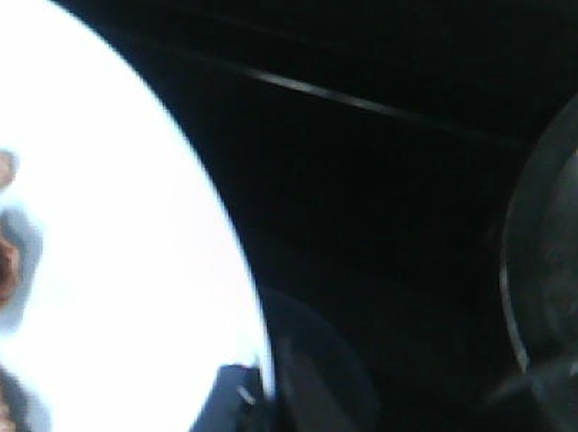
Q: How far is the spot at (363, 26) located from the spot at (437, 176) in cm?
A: 7.5cm
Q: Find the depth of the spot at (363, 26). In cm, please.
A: About 30.3cm.
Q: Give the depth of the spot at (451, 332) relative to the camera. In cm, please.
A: Estimated at 25.8cm.
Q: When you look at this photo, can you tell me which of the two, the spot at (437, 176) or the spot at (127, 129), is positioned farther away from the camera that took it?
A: The spot at (437, 176), by depth.
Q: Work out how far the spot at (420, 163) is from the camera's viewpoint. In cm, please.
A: It's roughly 28.1cm from the lens.
